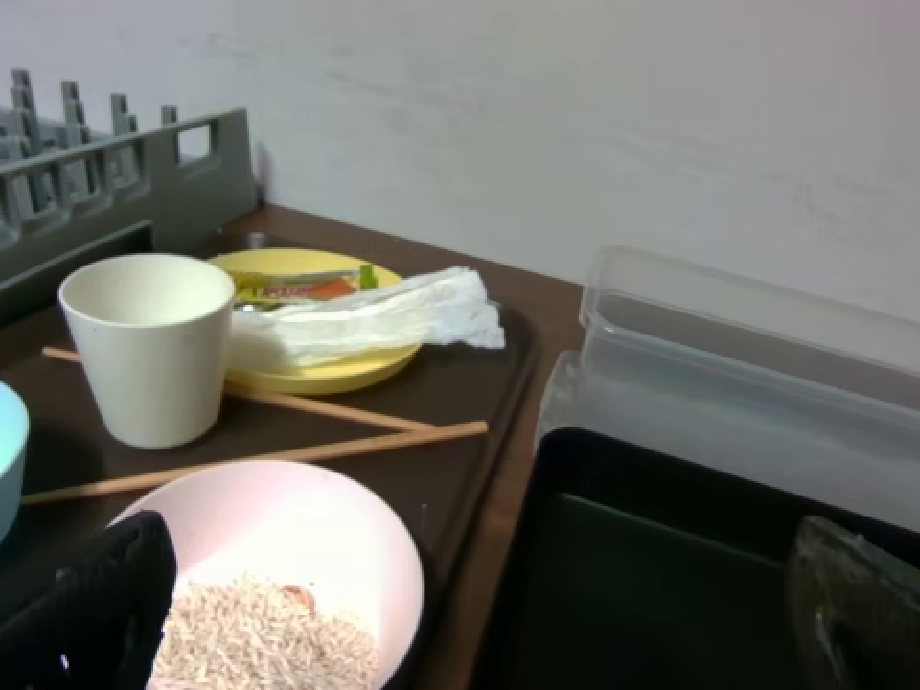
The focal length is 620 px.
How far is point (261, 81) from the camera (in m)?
0.594
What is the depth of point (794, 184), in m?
0.522
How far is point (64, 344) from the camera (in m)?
0.384
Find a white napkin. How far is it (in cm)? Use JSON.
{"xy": [432, 309], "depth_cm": 44.9}
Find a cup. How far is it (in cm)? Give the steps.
Position in the image: (146, 303)
Edges: (134, 256), (195, 438)
Apparent size = sqrt((195 - 134)^2 + (438 - 256)^2) = 192 px
Real size: about 10.1 cm
Depth = focal length * real size / apparent size = 620 * 10.1 / 192 = 32.6 cm
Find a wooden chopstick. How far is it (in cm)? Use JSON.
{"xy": [87, 491], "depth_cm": 29.2}
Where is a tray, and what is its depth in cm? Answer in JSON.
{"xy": [641, 604], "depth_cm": 29.8}
